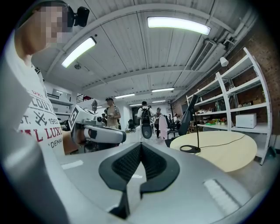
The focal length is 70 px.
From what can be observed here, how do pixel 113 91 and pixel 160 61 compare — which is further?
pixel 113 91

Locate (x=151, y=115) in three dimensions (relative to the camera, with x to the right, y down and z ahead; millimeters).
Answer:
(338, 154, 2073)

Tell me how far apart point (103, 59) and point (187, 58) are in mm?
2681

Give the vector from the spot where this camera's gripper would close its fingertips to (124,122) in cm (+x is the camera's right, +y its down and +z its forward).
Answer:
(-141.6, 94.9, 532.7)

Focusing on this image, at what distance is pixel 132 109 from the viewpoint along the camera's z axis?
5.727 metres

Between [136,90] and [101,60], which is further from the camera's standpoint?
[136,90]

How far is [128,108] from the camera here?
19.366 feet

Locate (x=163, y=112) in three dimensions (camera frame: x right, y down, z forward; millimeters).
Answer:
(1713, 138, 4893)

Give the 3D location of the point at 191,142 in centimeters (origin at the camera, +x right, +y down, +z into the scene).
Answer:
(61.6, 39.3, 63.8)

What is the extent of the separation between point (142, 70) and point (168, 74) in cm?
118.8

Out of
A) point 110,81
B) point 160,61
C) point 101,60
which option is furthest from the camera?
point 110,81

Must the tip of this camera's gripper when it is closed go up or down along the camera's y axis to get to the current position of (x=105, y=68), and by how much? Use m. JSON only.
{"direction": "up", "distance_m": 1.527}

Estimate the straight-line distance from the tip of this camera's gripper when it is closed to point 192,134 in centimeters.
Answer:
124.3

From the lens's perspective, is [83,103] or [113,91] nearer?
[113,91]

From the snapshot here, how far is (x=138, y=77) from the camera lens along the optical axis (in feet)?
9.020

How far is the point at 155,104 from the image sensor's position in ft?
16.584

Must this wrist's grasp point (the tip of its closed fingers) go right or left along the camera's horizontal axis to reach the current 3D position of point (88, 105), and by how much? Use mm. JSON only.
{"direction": "left", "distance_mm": 4683}

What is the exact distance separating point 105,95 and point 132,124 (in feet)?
10.796

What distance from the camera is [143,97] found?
493.9 cm

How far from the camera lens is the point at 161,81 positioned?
321.6 cm

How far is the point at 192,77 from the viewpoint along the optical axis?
2757mm

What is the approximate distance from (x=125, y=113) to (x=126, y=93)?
6.387 feet

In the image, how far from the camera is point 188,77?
275.0cm

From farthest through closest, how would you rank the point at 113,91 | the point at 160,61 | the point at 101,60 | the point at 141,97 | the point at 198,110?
1. the point at 141,97
2. the point at 113,91
3. the point at 198,110
4. the point at 160,61
5. the point at 101,60

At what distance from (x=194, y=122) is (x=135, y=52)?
139.99 inches

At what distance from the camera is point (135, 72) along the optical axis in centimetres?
225.6

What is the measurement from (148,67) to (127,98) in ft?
10.648
